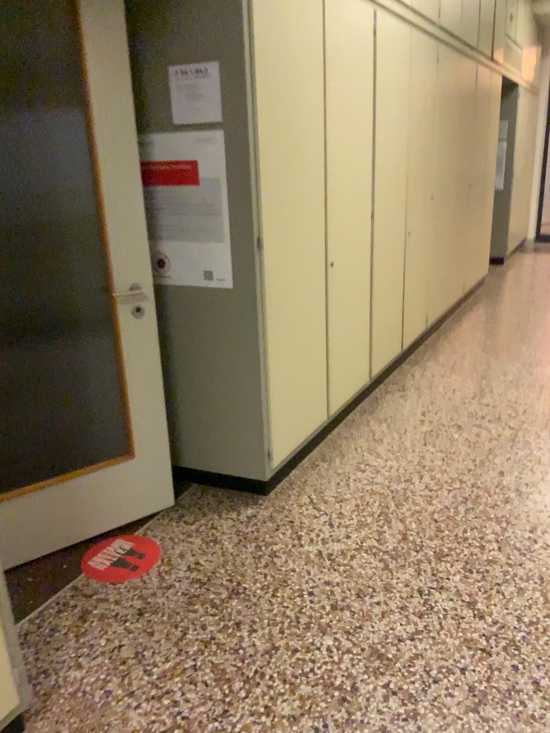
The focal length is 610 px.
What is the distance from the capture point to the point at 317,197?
2793 mm

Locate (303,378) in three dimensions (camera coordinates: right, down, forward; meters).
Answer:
(0.14, 0.09, 2.92)

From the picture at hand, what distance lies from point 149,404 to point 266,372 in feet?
1.65

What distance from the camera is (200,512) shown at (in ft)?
8.67

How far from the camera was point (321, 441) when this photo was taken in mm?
3180

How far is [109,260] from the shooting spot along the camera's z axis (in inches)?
88.2

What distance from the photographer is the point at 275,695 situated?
1.72 metres

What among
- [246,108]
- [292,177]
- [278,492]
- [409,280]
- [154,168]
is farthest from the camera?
[409,280]

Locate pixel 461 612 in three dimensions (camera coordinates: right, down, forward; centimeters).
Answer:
(61, 83, 201)

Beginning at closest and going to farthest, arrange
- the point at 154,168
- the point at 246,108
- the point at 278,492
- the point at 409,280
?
the point at 246,108 < the point at 154,168 < the point at 278,492 < the point at 409,280

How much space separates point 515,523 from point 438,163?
120 inches

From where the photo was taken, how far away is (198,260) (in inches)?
96.8

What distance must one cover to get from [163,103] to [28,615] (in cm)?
188

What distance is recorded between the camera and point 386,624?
1.97 metres

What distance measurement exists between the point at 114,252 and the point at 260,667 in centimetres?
148

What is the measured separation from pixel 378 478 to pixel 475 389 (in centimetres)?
128

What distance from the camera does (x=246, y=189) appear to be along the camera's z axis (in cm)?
231

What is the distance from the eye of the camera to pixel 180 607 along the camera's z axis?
2.07 metres

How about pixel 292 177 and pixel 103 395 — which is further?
pixel 103 395

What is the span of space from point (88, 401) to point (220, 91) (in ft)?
4.93

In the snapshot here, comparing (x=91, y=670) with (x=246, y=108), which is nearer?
(x=91, y=670)

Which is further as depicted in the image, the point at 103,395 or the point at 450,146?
the point at 450,146

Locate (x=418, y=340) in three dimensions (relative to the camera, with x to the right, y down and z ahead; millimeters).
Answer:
(1119, -137, 4746)
